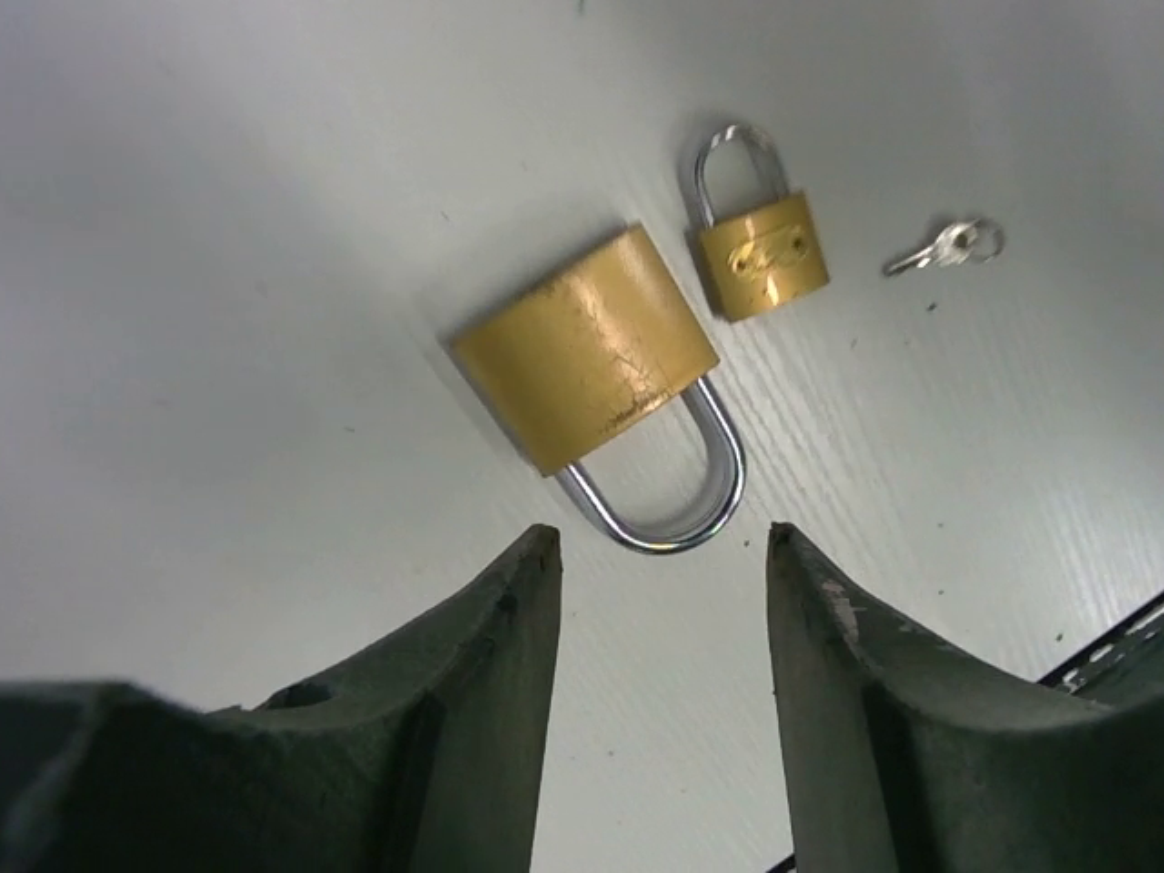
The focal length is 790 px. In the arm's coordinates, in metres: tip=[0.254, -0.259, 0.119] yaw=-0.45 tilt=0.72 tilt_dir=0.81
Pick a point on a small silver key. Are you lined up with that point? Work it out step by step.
Small silver key: pixel (968, 244)
Going straight down, the gripper lands at: (588, 442)
Offset right in the image ≈ 0.139 m
Offset up in the image ≈ 0.058 m
Image right, in the arm's axes = (cos(yaw), sin(yaw)) = (cos(-0.45), sin(-0.45)) = (0.900, -0.435)
Image up, in the arm's axes = (-sin(yaw), cos(yaw)) = (0.435, 0.900)
Move = offset right × image right + offset up × image up = 0.139 × (0.900, -0.435) + 0.058 × (0.435, 0.900) = (0.150, -0.008) m
Target = tip + move = (0.254, -0.259) + (0.150, -0.008) = (0.404, -0.267) m
Distance to move = √(0.150² + (-0.008)²) = 0.150 m
Lined up (within 0.02 m)? 0.150 ≥ 0.02, so no
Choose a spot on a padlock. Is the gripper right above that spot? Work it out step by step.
Padlock: pixel (593, 350)
Going straight down, the gripper lands at: (588, 442)
Offset right in the image ≈ 0.002 m
Offset up in the image ≈ 0.028 m
Image right, in the arm's axes = (cos(yaw), sin(yaw)) = (cos(-0.45), sin(-0.45)) = (0.900, -0.435)
Image up, in the arm's axes = (-sin(yaw), cos(yaw)) = (0.435, 0.900)
Move = offset right × image right + offset up × image up = 0.002 × (0.900, -0.435) + 0.028 × (0.435, 0.900) = (0.014, 0.024) m
Target = tip + move = (0.254, -0.259) + (0.014, 0.024) = (0.268, -0.235) m
Distance to move = √(0.014² + 0.024²) = 0.028 m
Lined up (within 0.02 m)? 0.028 ≥ 0.02, so no
